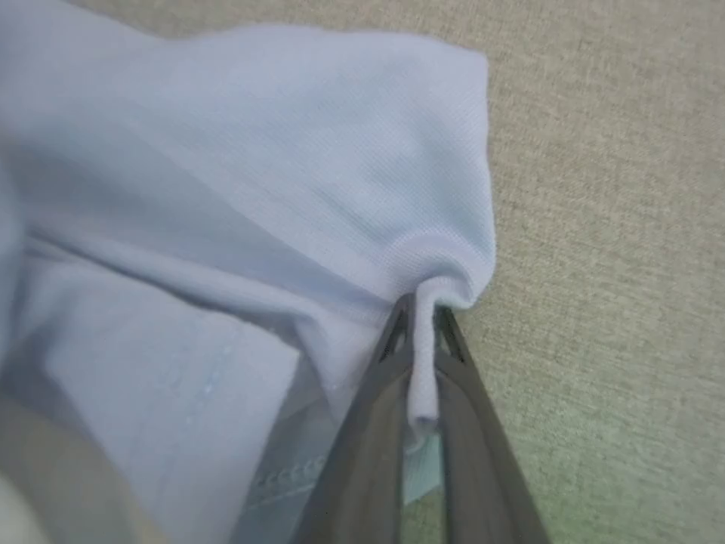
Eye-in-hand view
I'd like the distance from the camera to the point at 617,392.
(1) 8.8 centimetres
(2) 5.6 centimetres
1
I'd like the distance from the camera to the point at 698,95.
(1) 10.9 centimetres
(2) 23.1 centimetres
1
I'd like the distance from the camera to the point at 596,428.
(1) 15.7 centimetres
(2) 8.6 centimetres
2
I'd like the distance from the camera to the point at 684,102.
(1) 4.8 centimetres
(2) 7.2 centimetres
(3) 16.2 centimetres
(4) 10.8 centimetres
4
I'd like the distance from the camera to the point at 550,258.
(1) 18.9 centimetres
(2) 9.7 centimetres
2
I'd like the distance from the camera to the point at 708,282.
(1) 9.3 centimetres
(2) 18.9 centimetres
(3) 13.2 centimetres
1
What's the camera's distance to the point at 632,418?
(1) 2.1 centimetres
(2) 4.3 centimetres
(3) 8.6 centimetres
3
